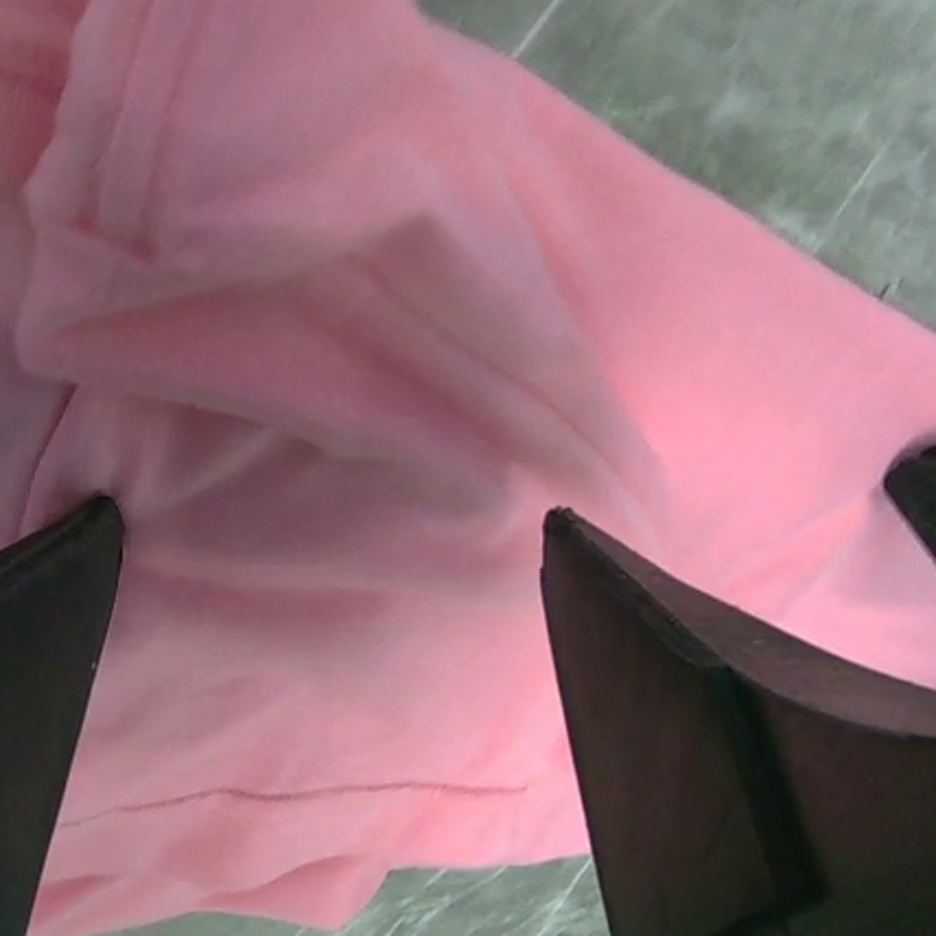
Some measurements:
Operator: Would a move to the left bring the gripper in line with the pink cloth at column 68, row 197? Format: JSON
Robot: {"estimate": true}
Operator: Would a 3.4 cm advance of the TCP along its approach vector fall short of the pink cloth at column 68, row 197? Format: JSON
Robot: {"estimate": false}
